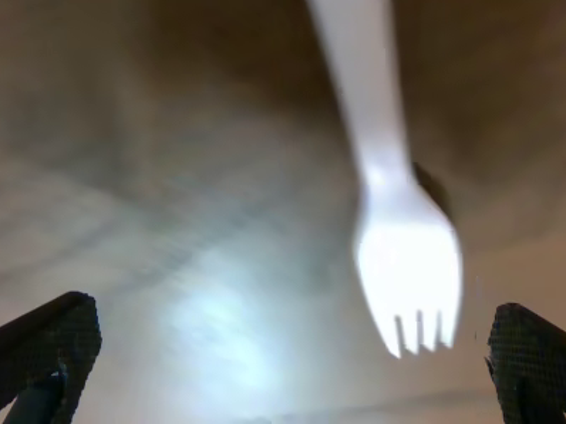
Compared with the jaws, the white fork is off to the right.
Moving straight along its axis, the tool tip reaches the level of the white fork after 1.3 inches.
